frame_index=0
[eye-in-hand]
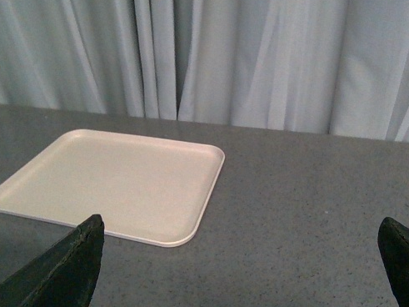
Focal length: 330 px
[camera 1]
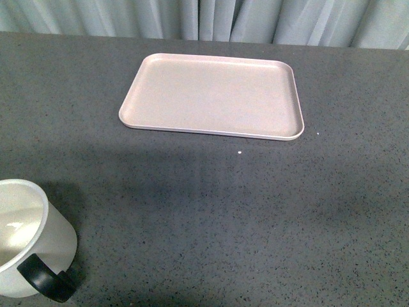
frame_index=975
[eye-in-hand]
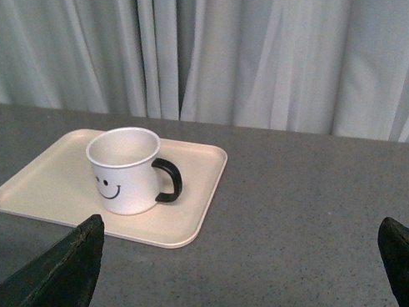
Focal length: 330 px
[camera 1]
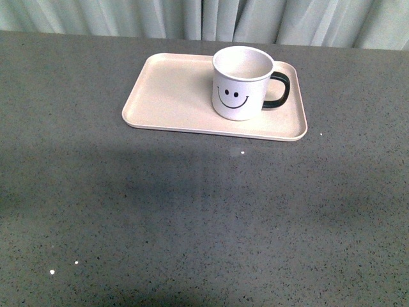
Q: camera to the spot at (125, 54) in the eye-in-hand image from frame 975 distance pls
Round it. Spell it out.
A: Sixty-one centimetres
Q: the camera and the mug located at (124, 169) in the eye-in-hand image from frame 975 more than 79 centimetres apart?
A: No
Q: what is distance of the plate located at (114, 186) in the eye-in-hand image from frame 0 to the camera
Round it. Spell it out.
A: Fifty centimetres
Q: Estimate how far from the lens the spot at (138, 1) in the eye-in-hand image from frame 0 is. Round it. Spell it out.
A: Fifty-five centimetres
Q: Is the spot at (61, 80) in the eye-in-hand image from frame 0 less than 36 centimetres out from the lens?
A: No
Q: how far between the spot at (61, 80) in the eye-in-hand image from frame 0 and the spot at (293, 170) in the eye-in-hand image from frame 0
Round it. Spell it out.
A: Fifty-two centimetres
